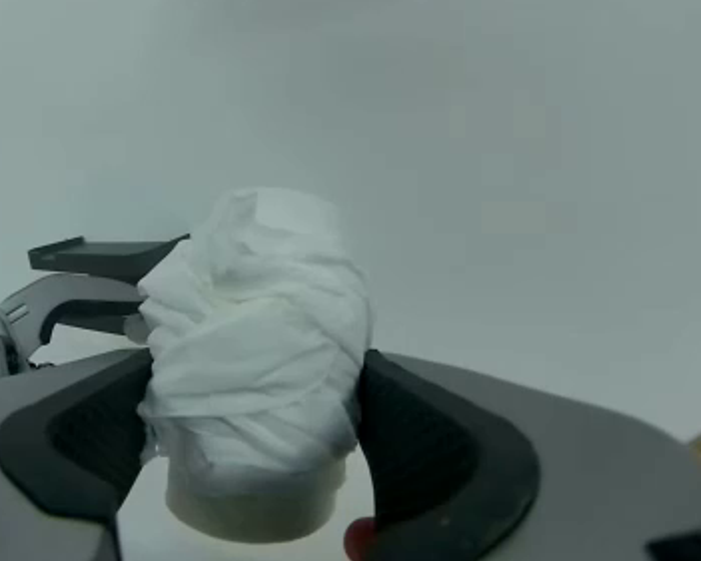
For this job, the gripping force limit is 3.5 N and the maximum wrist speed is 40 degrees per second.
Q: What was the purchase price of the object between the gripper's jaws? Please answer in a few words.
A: The photo cannot show that.
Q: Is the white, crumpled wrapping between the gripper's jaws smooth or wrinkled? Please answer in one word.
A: Wrinkled
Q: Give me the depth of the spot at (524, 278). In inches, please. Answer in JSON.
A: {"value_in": 12.6}
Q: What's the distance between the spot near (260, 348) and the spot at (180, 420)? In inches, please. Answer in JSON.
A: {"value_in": 1.4}
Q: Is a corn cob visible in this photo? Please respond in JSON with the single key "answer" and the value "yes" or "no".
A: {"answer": "no"}
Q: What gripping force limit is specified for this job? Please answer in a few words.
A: 3.5 N
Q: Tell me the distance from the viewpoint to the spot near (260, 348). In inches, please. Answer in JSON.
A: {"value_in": 3.5}
